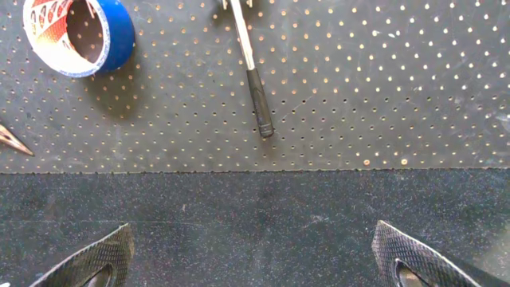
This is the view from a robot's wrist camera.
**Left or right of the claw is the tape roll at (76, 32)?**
Left, I think.

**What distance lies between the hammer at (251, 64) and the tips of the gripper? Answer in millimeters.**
243 mm away.

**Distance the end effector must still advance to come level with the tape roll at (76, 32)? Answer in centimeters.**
I'd say 26.2 cm.

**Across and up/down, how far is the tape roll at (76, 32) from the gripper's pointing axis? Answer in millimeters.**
Move the gripper 219 mm to the left and 47 mm up.

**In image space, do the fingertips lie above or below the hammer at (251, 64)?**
In the picture, the fingertips are below the hammer at (251, 64).

